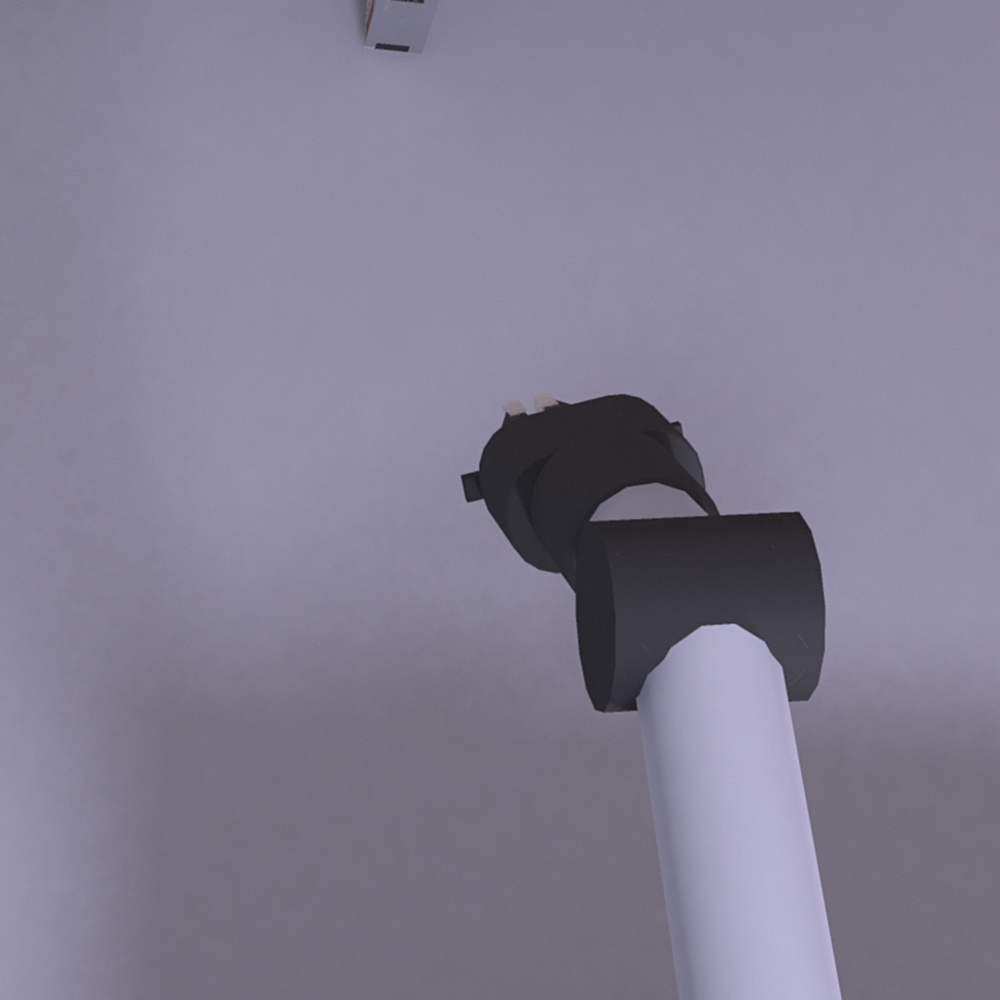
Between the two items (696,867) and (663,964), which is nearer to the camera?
(696,867)

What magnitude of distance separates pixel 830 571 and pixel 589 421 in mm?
1338

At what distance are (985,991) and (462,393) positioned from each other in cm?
68.6

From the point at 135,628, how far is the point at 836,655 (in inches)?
24.01

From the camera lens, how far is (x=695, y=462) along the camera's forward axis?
112.3 centimetres

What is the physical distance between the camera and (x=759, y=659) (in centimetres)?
96.2

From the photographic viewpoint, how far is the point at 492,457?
114.3cm

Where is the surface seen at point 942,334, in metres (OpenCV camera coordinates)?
(0.402, -0.150, 2.517)

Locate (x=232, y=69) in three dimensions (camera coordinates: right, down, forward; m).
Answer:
(-0.239, -0.384, 2.470)

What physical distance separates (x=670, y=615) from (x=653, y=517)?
0.220 ft

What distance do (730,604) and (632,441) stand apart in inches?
5.58

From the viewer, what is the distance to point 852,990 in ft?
7.732

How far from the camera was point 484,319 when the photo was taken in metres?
2.451

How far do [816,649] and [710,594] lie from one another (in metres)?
0.043

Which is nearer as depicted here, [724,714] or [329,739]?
[724,714]

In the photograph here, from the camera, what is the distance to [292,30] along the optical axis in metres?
2.489

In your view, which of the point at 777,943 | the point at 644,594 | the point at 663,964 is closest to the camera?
the point at 777,943

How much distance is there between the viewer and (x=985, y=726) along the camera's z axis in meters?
2.433

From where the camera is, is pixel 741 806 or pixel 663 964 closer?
pixel 741 806

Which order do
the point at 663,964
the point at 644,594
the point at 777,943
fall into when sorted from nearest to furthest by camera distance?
the point at 777,943 < the point at 644,594 < the point at 663,964

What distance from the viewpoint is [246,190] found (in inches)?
96.26

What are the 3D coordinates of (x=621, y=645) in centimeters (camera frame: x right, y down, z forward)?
(4.2, 5.0, 95.9)

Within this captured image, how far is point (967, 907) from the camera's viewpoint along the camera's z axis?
2390mm
